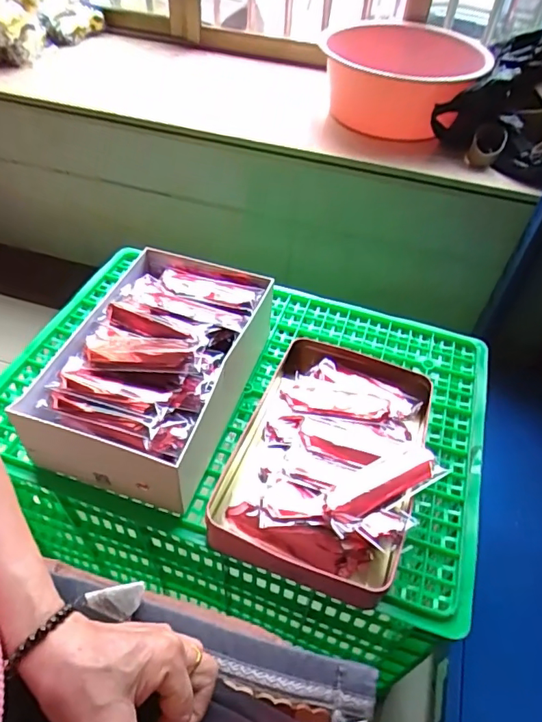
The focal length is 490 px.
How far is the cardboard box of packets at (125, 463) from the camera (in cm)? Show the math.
Edge pixels: (196, 259), (89, 485)
Actual size ~ 32.7 cm
Size in pixels = sqrt((196 - 89)**2 + (485 - 259)**2) = 250 px
Depth = focal length * actual size / size in pixels = 490 * 32.7 / 250 = 64.1 cm
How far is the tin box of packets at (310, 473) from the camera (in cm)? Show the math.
Edge pixels: (384, 362), (283, 577)
Actual size ~ 28.8 cm
Size in pixels = sqrt((384 - 283)**2 + (577 - 362)**2) = 238 px
Depth = focal length * actual size / size in pixels = 490 * 28.8 / 238 = 59.3 cm
